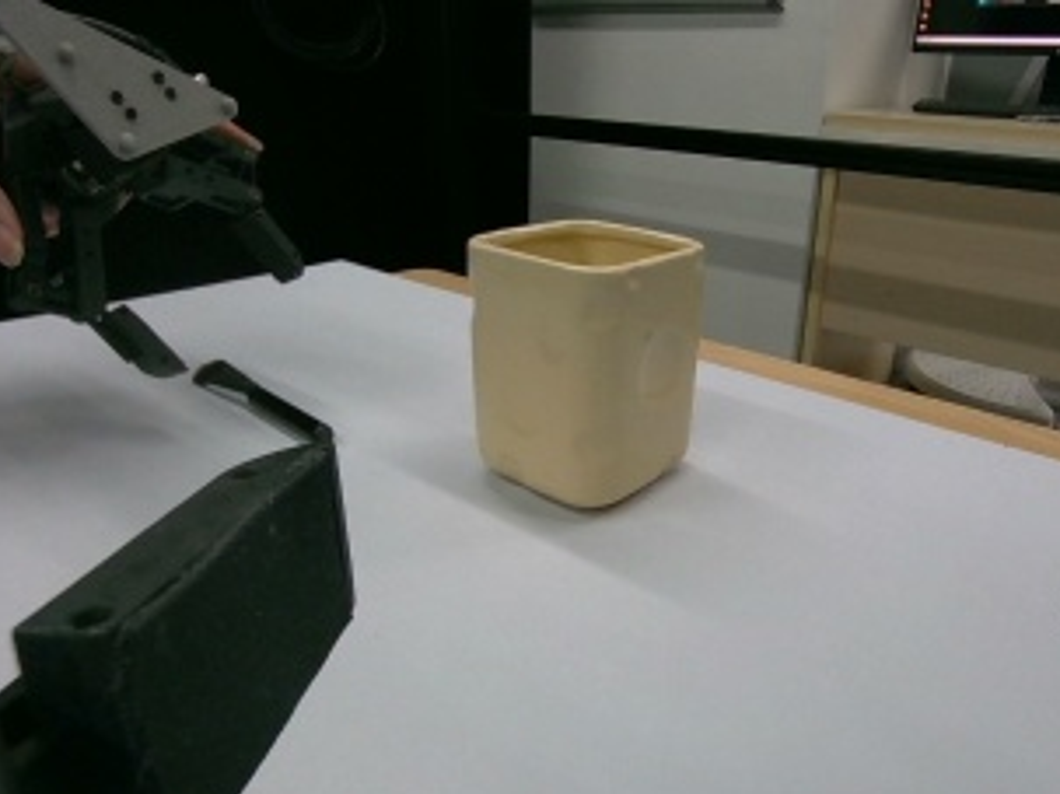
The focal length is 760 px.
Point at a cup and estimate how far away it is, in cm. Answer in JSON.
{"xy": [585, 358], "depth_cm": 29.4}
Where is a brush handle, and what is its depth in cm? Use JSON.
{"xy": [260, 400], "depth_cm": 40.6}
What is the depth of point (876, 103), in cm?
158.6
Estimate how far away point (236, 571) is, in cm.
6.7
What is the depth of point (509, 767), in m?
0.209
